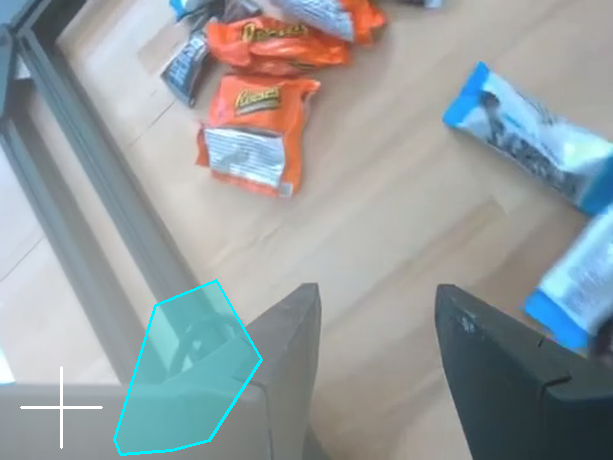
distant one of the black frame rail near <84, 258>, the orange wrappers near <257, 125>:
The black frame rail.
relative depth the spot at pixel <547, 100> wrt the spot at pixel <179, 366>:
-5.7 centimetres.
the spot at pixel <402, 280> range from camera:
22.3 centimetres.
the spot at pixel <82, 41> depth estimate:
33.7 centimetres.
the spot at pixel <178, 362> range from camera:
25.4 centimetres.
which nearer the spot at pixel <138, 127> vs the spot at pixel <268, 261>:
The spot at pixel <268, 261>.
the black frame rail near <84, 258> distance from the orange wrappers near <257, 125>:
15.5 centimetres.
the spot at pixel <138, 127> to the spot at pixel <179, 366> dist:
17.0 centimetres.
